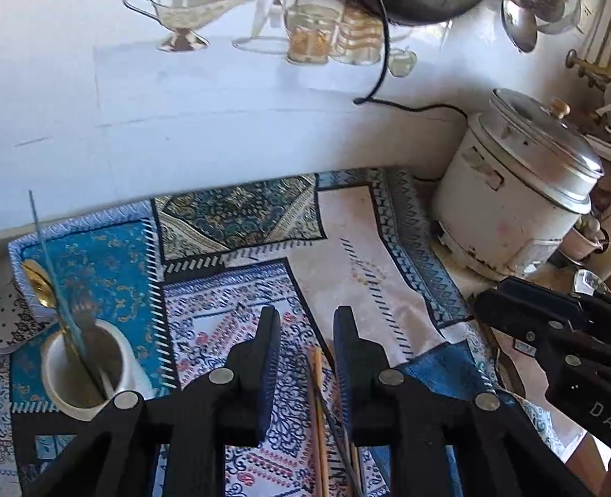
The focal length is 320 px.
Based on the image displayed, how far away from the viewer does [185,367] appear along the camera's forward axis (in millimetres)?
312

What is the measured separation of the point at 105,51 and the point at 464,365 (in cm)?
55.9

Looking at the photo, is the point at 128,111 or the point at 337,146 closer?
the point at 128,111

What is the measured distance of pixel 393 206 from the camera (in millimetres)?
504

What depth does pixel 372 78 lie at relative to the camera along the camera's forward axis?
373 mm

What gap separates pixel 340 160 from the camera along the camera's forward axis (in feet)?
1.552

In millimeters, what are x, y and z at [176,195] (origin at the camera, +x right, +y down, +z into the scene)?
(-171, -69, 392)

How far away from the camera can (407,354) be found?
0.374 meters

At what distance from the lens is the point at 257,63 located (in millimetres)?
310

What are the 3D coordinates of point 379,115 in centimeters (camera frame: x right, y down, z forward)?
(10.8, -19.6, 42.8)

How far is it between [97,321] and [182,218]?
0.711 feet

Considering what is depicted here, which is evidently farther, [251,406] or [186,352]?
[186,352]

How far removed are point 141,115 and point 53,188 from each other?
16.1 centimetres

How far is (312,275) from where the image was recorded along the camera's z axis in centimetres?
42.8

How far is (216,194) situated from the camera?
413mm

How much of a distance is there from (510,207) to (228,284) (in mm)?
399

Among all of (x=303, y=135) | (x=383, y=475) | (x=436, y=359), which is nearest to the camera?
(x=383, y=475)

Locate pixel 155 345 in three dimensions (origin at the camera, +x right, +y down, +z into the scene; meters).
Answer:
(-0.171, 0.112, 0.320)

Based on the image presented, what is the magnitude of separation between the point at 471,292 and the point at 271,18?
48.3 centimetres

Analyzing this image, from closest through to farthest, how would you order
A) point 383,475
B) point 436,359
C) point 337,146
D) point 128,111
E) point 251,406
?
1. point 251,406
2. point 383,475
3. point 128,111
4. point 436,359
5. point 337,146

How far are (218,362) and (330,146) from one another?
328 mm

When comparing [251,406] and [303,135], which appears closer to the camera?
[251,406]

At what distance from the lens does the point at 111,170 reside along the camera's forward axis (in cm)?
33.7
